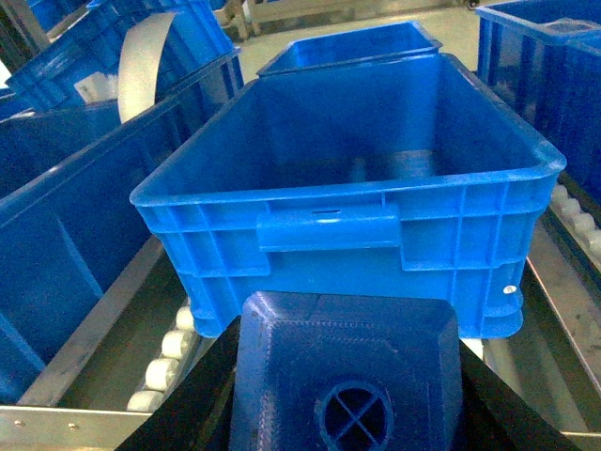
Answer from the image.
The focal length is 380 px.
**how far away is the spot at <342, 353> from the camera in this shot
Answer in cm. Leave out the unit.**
6.5

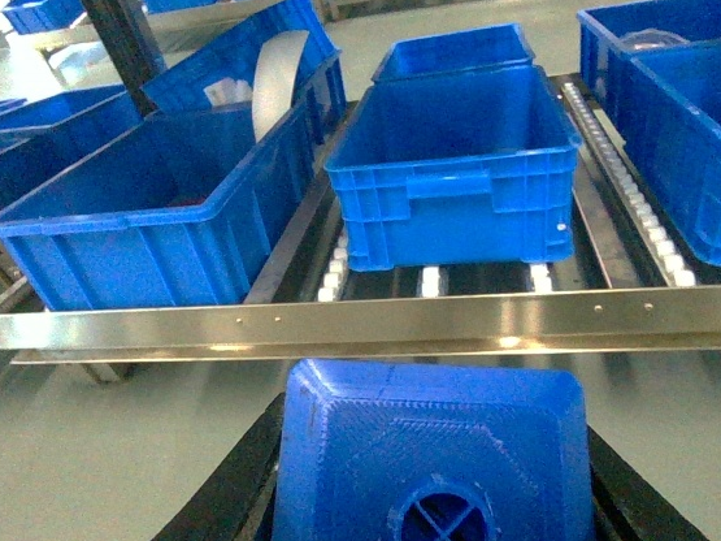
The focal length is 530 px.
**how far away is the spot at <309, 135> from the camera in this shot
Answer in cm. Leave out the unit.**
109.9

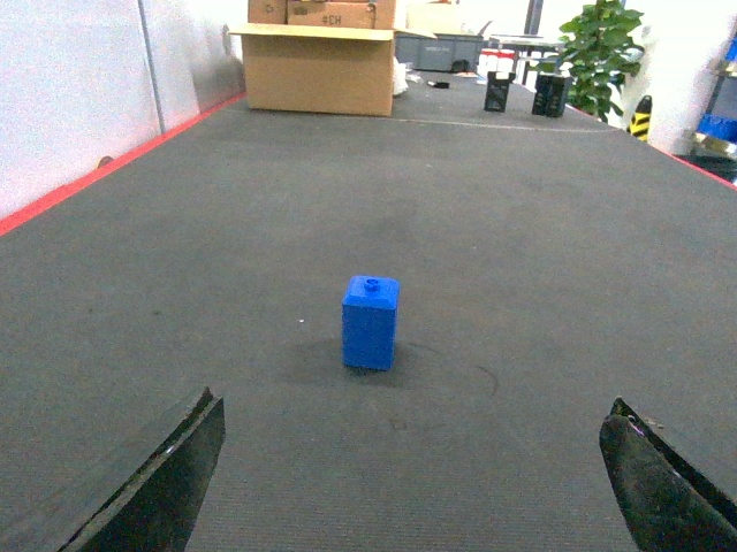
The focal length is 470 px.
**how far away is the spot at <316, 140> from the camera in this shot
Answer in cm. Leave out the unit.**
114.2

